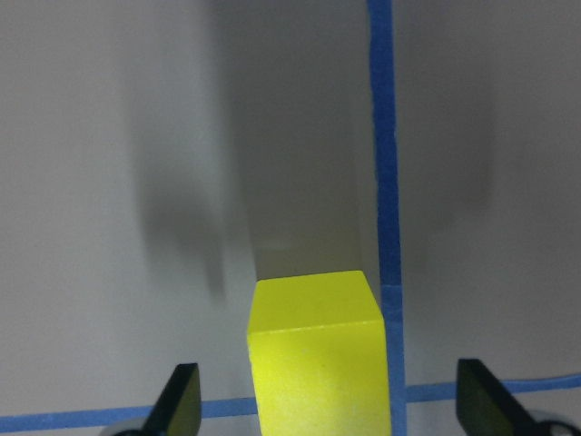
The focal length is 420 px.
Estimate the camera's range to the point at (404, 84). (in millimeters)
176 mm
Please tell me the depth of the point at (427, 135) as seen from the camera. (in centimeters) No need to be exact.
18 cm
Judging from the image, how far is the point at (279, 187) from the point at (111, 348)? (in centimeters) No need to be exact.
12 cm
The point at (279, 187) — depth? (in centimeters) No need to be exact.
19 cm
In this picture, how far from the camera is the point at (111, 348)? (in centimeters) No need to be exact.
21 cm
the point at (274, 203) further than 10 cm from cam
yes
